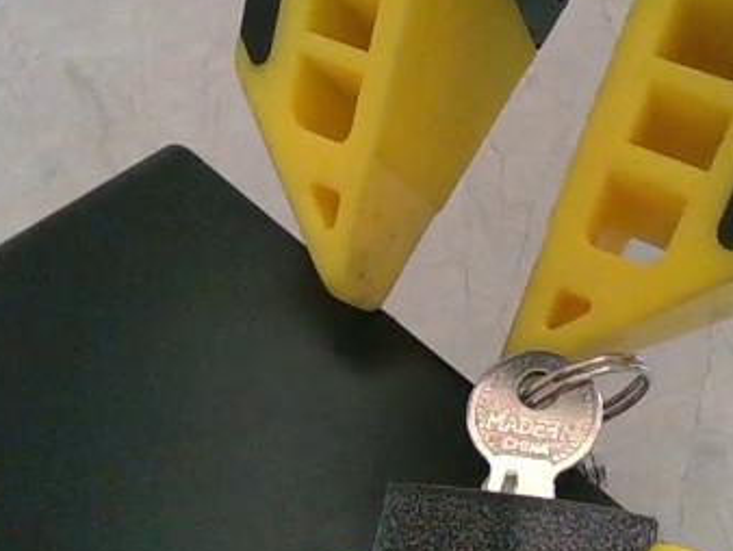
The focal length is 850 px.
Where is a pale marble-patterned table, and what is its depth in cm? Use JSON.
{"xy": [33, 5], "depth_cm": 46.0}
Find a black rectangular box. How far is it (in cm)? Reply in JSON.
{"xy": [74, 417], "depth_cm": 11.7}
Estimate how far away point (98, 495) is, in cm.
11.1
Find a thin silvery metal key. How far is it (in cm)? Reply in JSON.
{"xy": [536, 424], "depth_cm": 10.2}
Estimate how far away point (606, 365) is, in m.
0.105
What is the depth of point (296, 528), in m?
0.110
